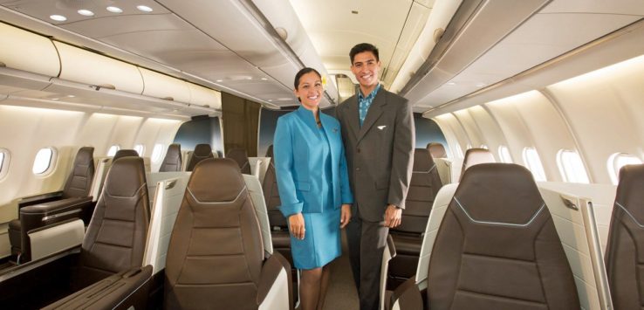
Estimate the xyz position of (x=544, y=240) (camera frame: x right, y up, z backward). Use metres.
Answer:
(1.01, -0.39, -1.27)

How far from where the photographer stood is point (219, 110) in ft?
26.9

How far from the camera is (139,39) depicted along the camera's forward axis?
271 cm

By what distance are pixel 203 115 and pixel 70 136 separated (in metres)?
4.23

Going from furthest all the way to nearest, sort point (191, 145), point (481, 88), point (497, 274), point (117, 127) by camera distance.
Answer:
1. point (191, 145)
2. point (117, 127)
3. point (481, 88)
4. point (497, 274)

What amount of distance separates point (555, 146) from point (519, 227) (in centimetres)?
438

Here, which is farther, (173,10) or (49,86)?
(49,86)

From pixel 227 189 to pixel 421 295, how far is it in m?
1.33

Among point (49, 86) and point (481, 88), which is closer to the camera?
point (49, 86)

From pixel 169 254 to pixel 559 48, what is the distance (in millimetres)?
3451

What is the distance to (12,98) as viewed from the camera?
417cm

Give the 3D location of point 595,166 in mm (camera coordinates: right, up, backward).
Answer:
(3605, -149, -3693)

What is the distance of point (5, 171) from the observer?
16.4 feet

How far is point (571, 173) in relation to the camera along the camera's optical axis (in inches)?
181

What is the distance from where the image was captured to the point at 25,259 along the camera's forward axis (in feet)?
9.98

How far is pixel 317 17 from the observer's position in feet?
14.7

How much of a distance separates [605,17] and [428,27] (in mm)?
1591

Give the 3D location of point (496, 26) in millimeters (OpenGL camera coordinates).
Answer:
(1261, 924, -2020)

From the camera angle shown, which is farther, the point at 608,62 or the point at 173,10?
the point at 608,62

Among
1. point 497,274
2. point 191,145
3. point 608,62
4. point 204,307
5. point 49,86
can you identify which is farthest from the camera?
point 191,145

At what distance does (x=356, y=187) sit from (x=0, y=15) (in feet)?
9.78

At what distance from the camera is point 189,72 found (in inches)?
160

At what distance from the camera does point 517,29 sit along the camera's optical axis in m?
2.00
